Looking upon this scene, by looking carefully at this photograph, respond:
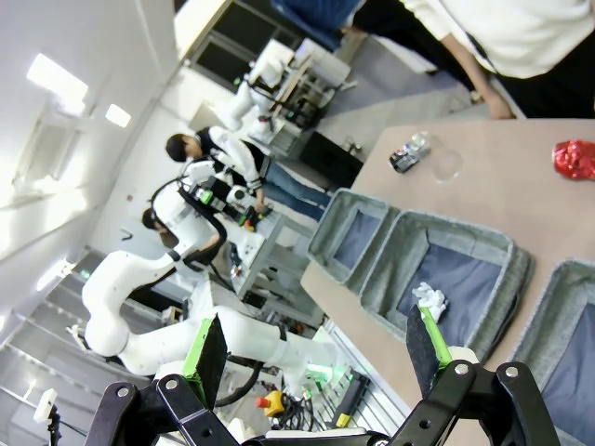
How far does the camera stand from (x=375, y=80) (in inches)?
152.05

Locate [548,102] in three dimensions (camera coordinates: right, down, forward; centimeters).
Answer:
(57.4, -29.5, 58.7)

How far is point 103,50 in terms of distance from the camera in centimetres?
260.1

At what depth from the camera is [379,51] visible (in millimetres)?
4224

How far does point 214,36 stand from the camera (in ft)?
19.122

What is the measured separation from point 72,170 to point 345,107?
356.0 centimetres

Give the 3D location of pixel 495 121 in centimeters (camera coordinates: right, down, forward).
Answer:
(44.1, -24.6, 64.4)

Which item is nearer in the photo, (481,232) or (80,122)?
(481,232)

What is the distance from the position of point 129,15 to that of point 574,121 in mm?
3691

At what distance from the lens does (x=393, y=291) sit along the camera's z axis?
26.71 inches

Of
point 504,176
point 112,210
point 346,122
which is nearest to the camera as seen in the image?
point 504,176

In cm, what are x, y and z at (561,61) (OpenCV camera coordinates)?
(52.5, -33.7, 46.3)

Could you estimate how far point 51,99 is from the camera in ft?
6.970

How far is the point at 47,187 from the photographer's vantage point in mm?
2817

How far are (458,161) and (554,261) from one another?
36.1 centimetres

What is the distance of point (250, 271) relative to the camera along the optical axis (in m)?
2.087

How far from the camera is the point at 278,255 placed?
2322 mm

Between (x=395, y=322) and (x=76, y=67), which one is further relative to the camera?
(x=76, y=67)

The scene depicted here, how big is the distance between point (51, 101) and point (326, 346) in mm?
2781

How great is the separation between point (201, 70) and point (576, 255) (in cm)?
688.0

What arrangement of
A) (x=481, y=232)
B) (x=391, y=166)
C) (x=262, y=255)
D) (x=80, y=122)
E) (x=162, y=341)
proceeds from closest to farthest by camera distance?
(x=481, y=232), (x=162, y=341), (x=391, y=166), (x=262, y=255), (x=80, y=122)

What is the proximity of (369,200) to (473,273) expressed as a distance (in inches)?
15.34

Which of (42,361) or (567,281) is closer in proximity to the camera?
(567,281)
